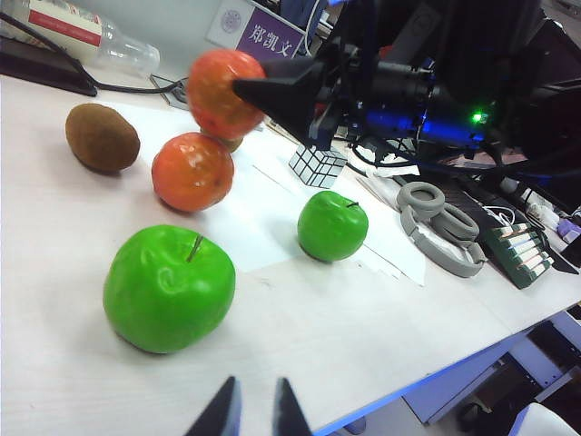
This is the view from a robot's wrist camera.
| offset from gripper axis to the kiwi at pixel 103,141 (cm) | 16.8 left and 4.0 down |
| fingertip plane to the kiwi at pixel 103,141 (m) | 0.292 |
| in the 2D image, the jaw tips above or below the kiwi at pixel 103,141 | below |
